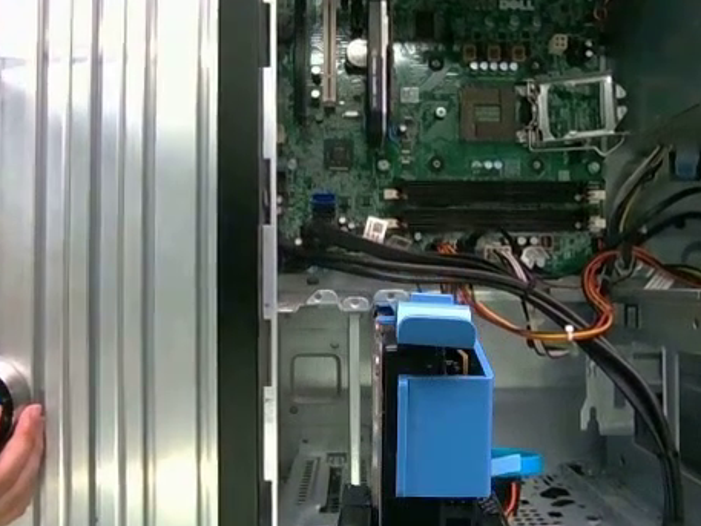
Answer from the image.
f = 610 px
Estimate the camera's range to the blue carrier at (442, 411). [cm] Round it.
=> 12
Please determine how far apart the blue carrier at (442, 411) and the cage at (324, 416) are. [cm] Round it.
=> 34
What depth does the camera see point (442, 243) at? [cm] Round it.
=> 43
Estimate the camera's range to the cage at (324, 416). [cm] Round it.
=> 45
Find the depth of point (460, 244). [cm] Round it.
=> 43
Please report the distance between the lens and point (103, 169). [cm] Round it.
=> 46
